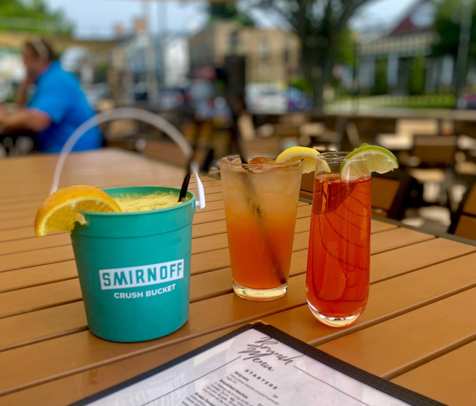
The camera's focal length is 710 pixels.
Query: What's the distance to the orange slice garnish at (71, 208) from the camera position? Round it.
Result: That's 59 centimetres.
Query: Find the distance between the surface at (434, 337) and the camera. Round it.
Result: The depth is 63 centimetres.
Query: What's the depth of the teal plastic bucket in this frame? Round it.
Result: 60 centimetres, roughly.
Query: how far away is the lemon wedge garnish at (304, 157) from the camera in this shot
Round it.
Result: Somewhere near 69 centimetres.
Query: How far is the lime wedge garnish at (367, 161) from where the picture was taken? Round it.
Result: It's roughly 61 centimetres from the lens.
